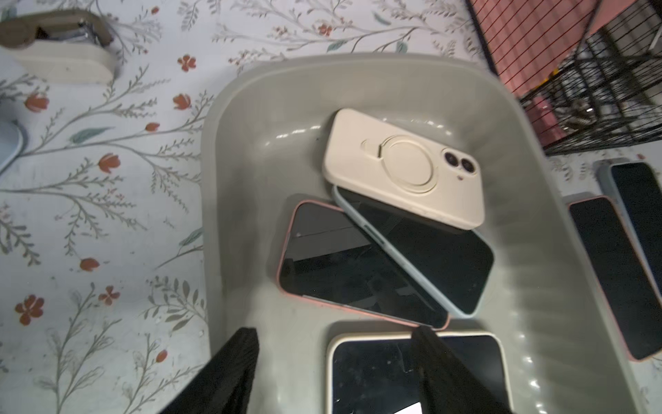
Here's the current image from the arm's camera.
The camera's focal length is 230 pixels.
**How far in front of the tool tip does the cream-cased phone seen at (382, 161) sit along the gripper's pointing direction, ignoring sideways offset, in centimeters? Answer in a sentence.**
Projected onto the approach axis, the distance from the fingertips to the cream-cased phone seen at (382, 161) comes to 13.1 centimeters.

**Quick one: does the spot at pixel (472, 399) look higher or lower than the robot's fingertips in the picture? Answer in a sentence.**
In the picture, the spot at pixel (472, 399) appears lower than the robot's fingertips.

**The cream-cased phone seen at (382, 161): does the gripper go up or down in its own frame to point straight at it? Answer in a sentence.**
In the gripper frame, the vertical direction toward the cream-cased phone seen at (382, 161) is up.

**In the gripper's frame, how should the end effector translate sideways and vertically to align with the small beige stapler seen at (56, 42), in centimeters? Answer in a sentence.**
Aligning the claw with the small beige stapler seen at (56, 42) in gripper coordinates takes 20.9 centimeters to the left and 11.3 centimeters up.

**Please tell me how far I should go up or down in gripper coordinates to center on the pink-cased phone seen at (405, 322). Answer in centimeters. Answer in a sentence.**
The gripper's vertical error to the pink-cased phone seen at (405, 322), expressed in its own frame, is 7.4 centimeters down.

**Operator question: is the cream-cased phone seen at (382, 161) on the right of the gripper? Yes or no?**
yes

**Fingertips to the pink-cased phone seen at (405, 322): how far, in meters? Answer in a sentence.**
The pink-cased phone seen at (405, 322) lies roughly 0.116 meters from the fingertips.

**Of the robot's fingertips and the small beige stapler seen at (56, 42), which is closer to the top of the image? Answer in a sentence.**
The small beige stapler seen at (56, 42) is closer to the top edge than the robot's fingertips.

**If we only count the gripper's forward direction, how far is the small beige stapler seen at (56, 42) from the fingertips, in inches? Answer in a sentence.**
Counting only the direction the gripper points, the small beige stapler seen at (56, 42) is ahead of the jaw tips by 5.9 inches.

